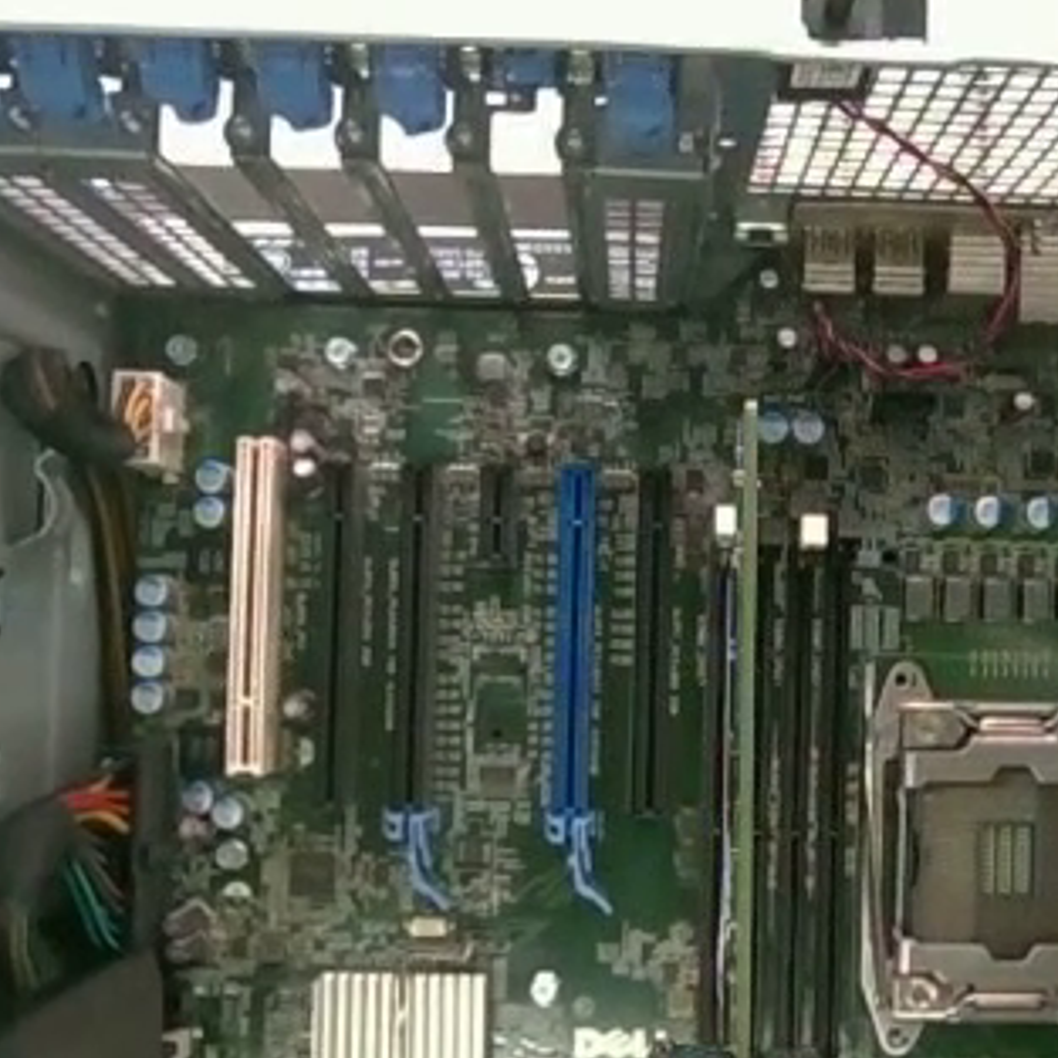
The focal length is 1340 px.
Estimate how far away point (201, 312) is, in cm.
35.4
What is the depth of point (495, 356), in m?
0.35
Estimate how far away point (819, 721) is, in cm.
35.4
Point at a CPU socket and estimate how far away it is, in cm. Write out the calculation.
Pixel: (1008, 880)
Opposite edges: (1012, 704), (1012, 1022)
Apparent span = 1022 - 704 = 318 px
Real span: about 8.4 cm
Depth = focal length * real span / apparent span = 1340 * 8.4 / 318 = 35.4 cm
